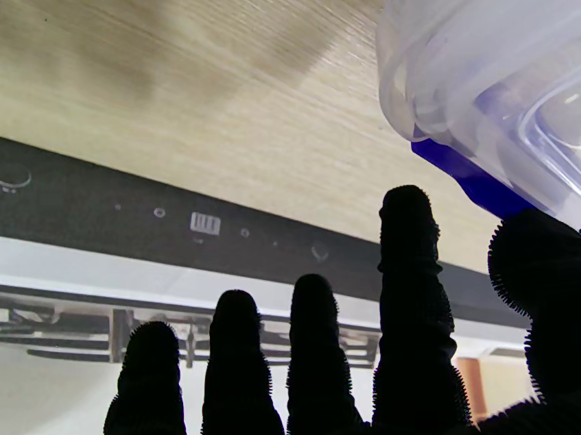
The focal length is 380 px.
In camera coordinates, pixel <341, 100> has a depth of 18.3cm.
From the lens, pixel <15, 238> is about 28.2cm away.
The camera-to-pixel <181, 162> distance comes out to 28.6cm.
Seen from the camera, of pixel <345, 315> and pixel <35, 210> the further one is pixel <345, 315>.
